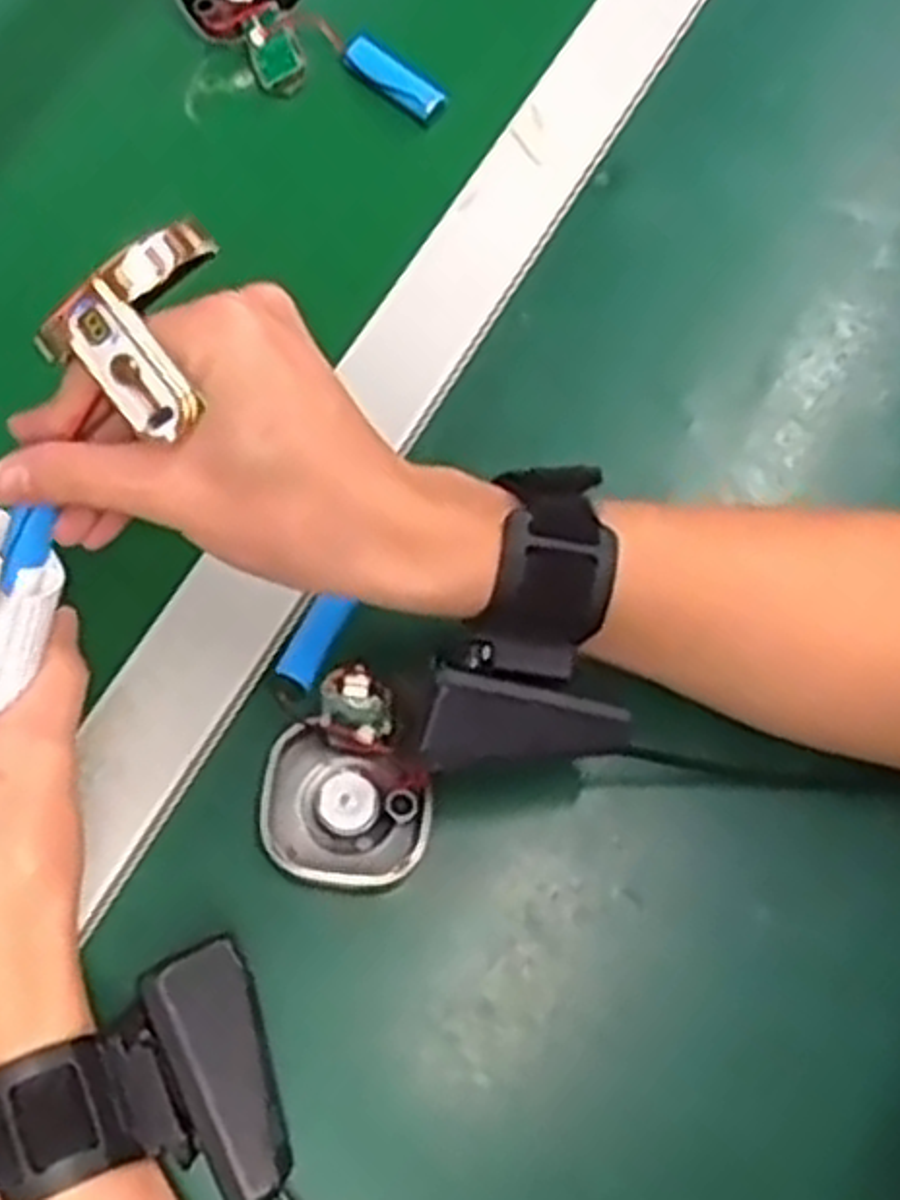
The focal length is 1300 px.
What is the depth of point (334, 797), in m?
0.415
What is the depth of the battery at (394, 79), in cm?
56.8
